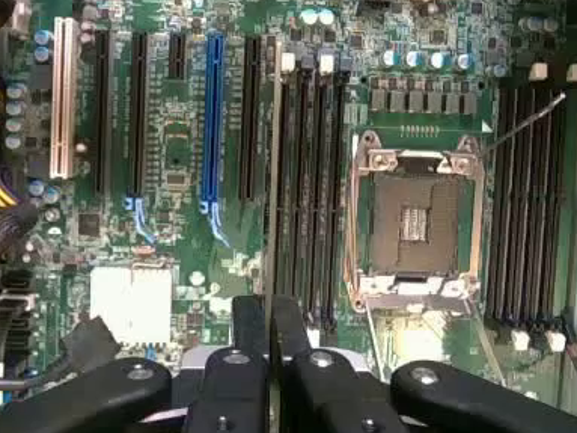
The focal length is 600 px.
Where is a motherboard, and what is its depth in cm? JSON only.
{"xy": [232, 128], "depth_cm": 33.0}
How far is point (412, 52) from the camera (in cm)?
32.8
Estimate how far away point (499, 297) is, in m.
0.336
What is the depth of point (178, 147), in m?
0.330
